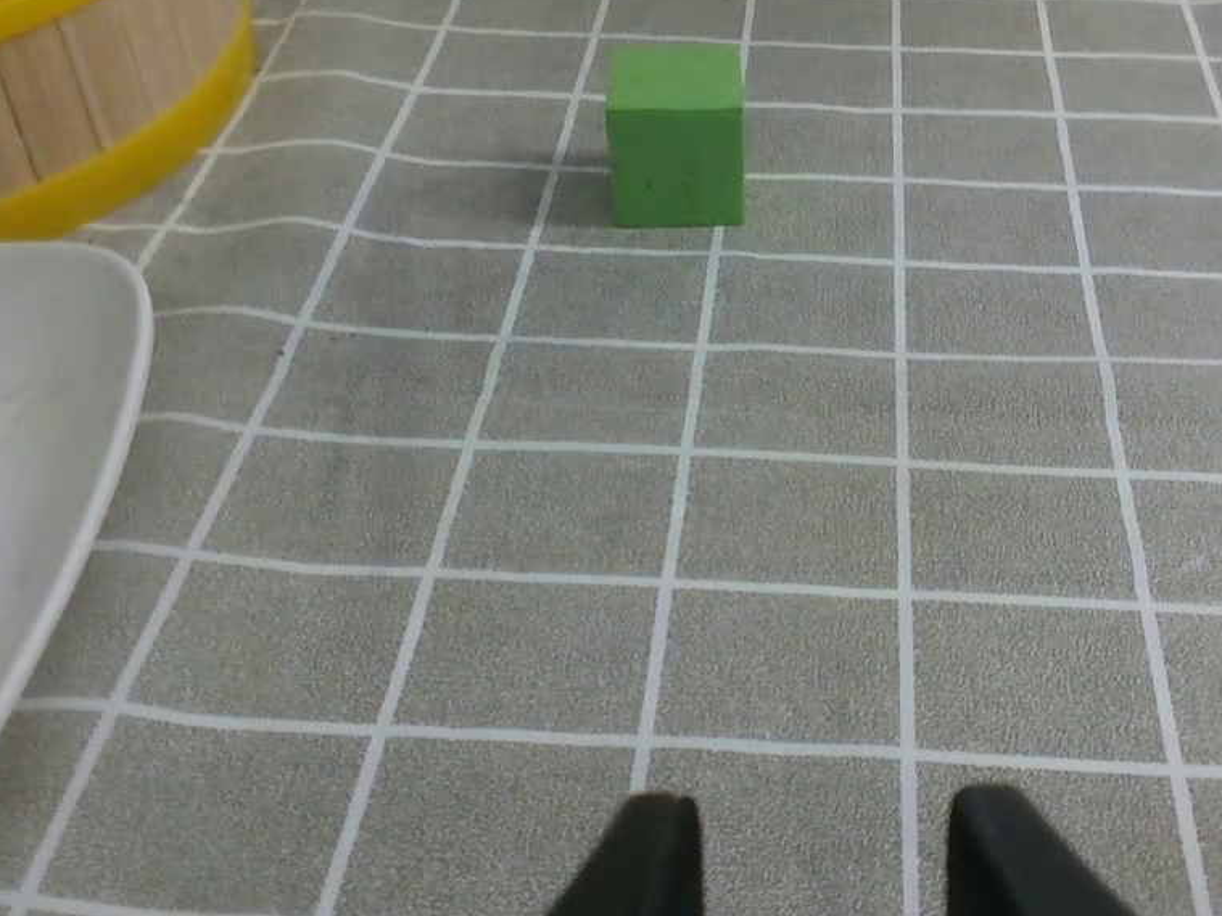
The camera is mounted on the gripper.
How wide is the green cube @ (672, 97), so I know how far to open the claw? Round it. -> It measures about 3 centimetres.
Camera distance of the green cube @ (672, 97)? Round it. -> That's 37 centimetres.
